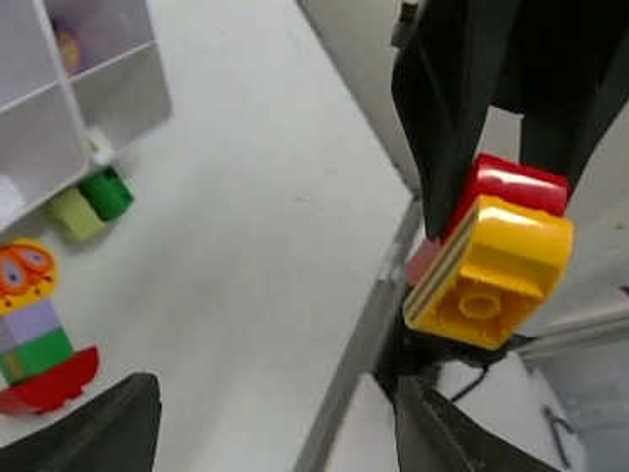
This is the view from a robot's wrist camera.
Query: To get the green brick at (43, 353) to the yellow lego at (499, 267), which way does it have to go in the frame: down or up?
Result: Up
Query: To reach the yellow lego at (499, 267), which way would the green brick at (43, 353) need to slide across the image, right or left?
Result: Right
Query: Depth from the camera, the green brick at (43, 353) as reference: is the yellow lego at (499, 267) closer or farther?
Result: Closer
